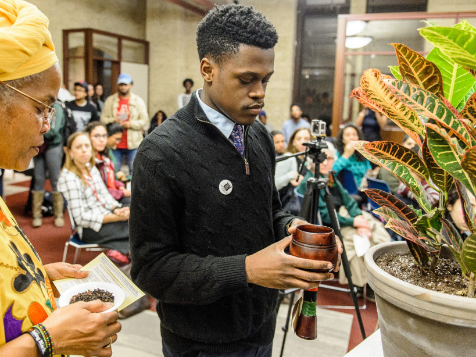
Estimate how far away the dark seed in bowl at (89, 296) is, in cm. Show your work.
Edges: (70, 298), (114, 297)
Real span: about 11.1 cm
Span in pixels = sqrt((114 - 70)^2 + (298 - 297)^2) = 44 px
Focal length: about 410 px
Depth = focal length * real span / span in pixels = 410 * 11.1 / 44 = 103.4 cm
